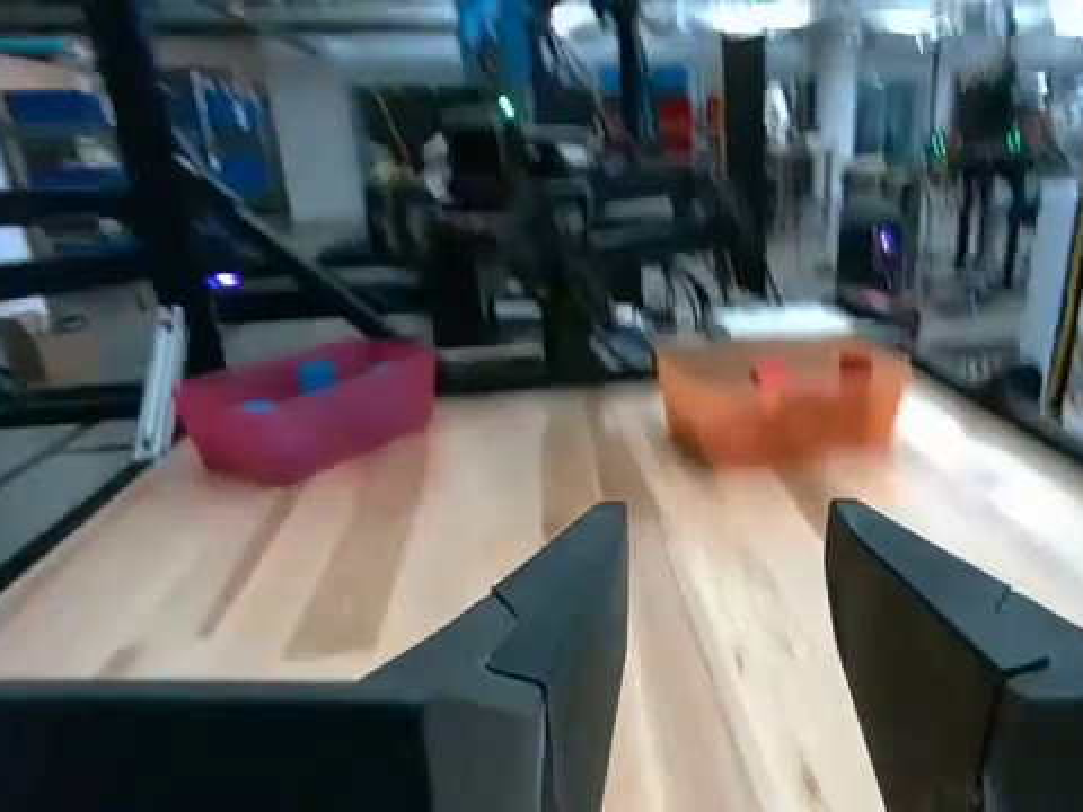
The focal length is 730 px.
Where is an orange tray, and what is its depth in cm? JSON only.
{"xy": [772, 402], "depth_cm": 56.0}
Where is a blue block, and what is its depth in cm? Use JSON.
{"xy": [312, 368], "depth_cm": 68.8}
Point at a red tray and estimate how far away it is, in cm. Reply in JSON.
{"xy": [276, 443], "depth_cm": 53.3}
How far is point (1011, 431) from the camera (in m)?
0.61
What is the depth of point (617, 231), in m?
0.79
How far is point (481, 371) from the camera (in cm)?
74.6
